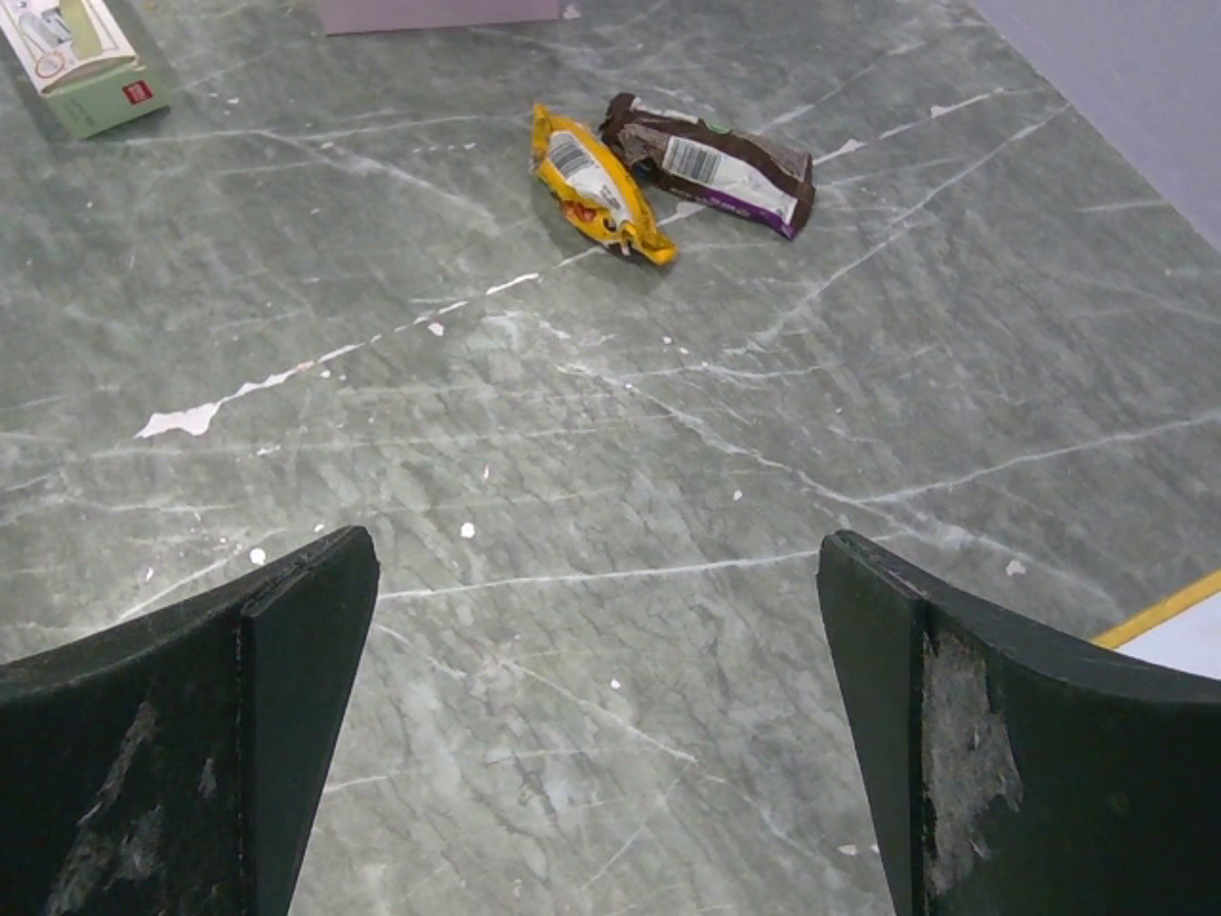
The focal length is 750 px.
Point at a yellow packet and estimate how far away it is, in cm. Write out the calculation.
Location: (603, 201)
Edge pixels: (564, 215), (622, 169)
Span in the image = sqrt((622 - 564)**2 + (215 - 169)**2) = 74 px
Actual span ~ 4.0 cm
Depth = focal length * actual span / span in the image = 750 * 4.0 / 74 = 40.5 cm
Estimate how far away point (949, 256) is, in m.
0.441
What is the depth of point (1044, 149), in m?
0.483
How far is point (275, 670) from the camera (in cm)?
10.4
